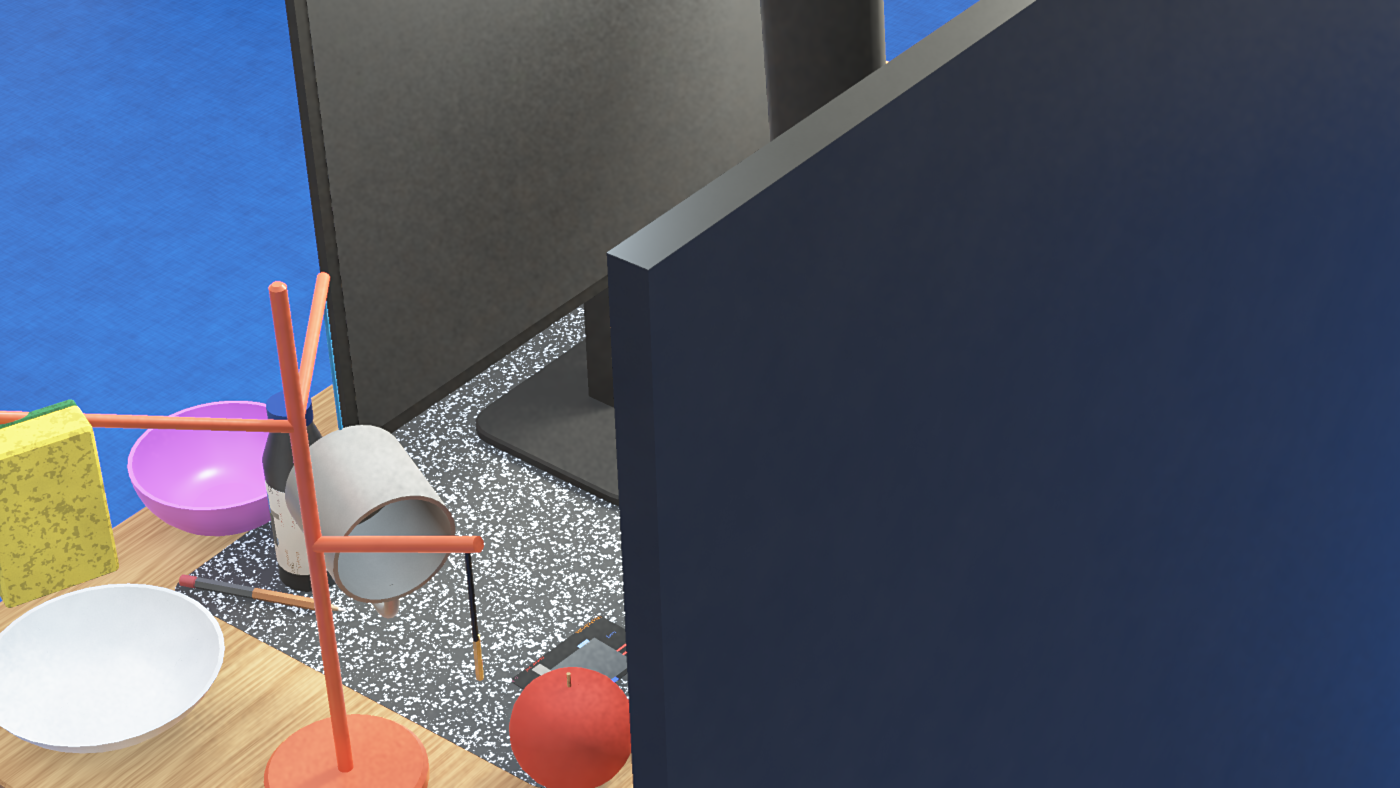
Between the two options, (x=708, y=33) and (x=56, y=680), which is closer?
(x=56, y=680)

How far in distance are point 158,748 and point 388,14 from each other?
0.488 metres

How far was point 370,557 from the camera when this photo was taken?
61.49 inches

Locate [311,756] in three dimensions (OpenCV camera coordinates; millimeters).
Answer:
(-243, 226, 1538)

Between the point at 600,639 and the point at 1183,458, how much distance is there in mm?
426

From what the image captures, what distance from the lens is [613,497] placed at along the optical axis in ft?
5.755

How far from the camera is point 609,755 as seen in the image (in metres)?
1.492

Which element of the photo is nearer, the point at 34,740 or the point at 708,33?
the point at 34,740

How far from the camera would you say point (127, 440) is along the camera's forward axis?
10.098ft

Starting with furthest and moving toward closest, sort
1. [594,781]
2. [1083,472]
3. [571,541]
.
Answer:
[571,541] → [594,781] → [1083,472]

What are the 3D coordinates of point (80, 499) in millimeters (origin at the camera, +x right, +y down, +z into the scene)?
(-324, 55, 1289)

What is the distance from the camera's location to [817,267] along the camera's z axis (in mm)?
1009

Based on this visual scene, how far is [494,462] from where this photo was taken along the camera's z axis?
1804mm

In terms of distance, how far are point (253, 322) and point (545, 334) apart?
1.432 m

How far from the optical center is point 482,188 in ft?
5.265

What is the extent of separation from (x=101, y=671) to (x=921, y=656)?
2.103ft

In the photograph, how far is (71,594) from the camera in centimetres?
163.6
